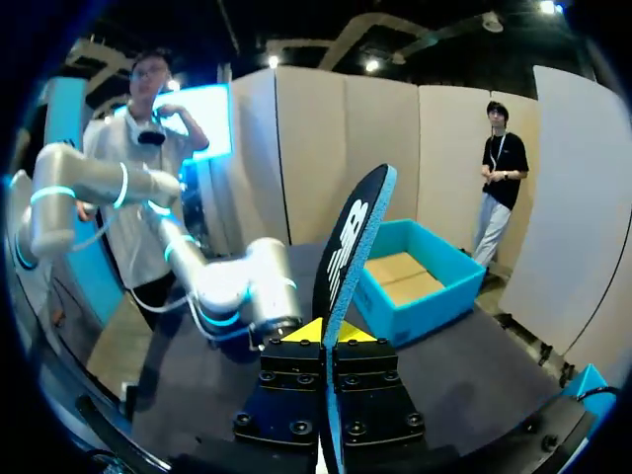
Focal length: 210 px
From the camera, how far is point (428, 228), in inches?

86.8 inches

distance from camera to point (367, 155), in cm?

187.3 centimetres

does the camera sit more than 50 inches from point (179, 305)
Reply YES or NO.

NO

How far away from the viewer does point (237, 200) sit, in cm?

176.1 centimetres

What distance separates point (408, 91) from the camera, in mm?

1631 millimetres

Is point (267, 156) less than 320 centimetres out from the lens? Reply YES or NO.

YES

